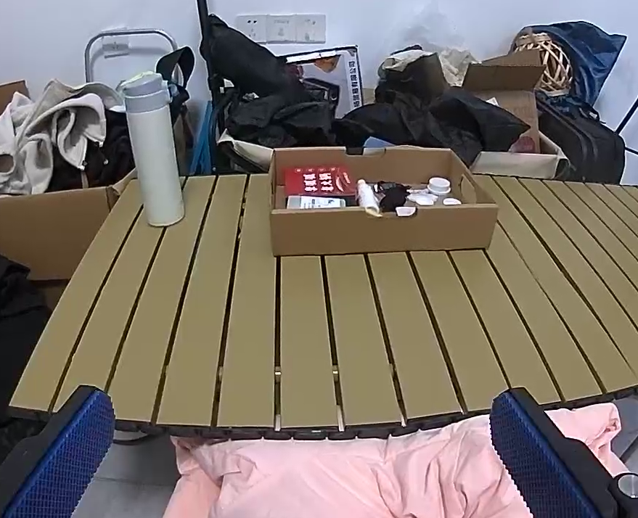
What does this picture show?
It shows a slatted table with a bottle and a box of small items on it, in a cluttered room seen from a gripper's camera.
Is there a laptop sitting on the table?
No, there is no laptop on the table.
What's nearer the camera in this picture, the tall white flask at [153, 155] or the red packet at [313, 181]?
tall white flask
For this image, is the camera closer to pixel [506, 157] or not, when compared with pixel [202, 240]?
No
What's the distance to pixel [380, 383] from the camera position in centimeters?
41.9
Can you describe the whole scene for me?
A slatted tan table holds a pale flask and an open cardboard box with a red packet and other small items inside. Behind it, boxes, dark bags and clothes are piled against a white wall. Pink fabric lies below the near edge of the table, between two dark blue textured gripper fingers.
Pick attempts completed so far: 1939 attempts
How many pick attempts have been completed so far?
1939 attempts
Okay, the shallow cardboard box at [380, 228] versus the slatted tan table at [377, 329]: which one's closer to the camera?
slatted tan table
